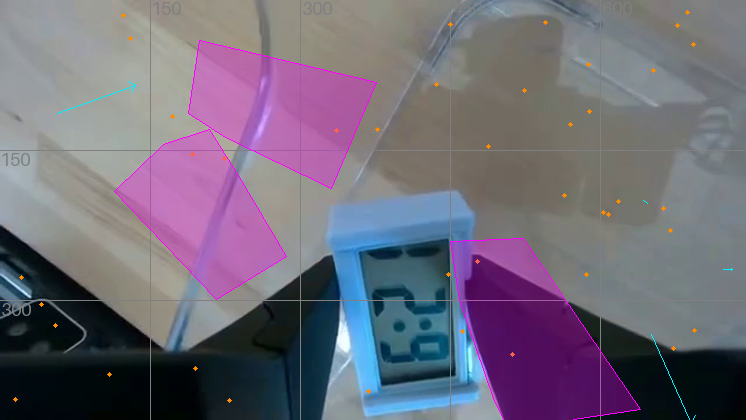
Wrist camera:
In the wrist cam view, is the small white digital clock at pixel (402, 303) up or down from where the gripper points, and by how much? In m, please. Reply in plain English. Go 0.003 meters down.
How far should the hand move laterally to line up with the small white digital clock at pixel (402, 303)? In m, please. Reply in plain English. 0.002 meters left, approximately.
